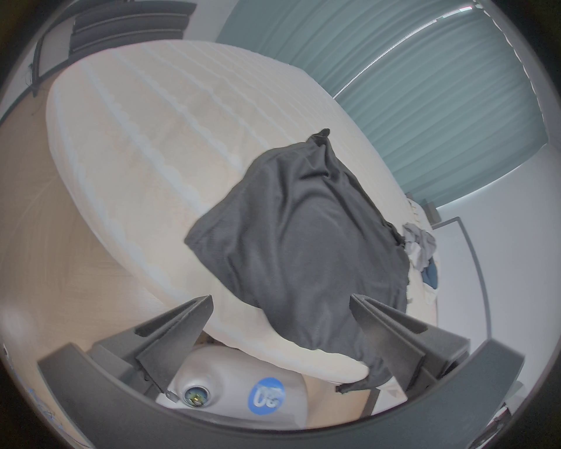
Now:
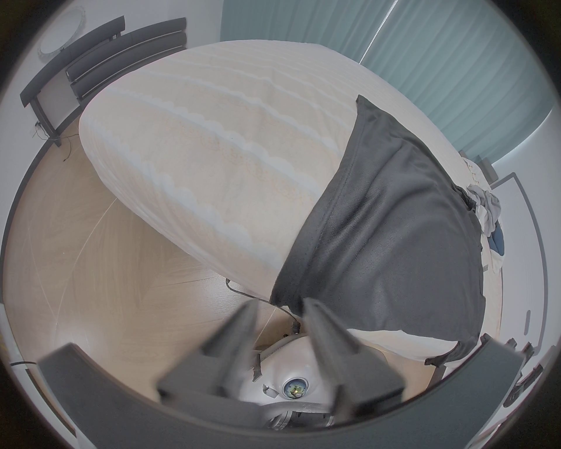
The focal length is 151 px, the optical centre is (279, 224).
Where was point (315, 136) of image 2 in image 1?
[222, 151]
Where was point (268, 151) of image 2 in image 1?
[165, 159]
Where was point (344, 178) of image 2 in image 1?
[231, 195]
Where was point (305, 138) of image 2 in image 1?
[210, 152]
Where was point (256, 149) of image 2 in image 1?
[156, 156]
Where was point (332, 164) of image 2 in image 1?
[226, 180]
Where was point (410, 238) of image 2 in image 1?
[297, 264]
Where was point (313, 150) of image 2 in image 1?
[212, 164]
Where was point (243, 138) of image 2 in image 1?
[150, 144]
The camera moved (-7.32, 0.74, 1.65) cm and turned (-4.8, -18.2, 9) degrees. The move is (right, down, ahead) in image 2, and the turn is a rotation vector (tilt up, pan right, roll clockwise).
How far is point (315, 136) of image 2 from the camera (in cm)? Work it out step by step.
Same point in image 1: (222, 151)
Lens distortion: too large to triangulate
Estimated depth ~ 16.6 cm
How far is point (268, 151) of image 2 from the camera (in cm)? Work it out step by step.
Same point in image 1: (165, 159)
Lens distortion: too large to triangulate
Estimated depth ~ 13.9 cm
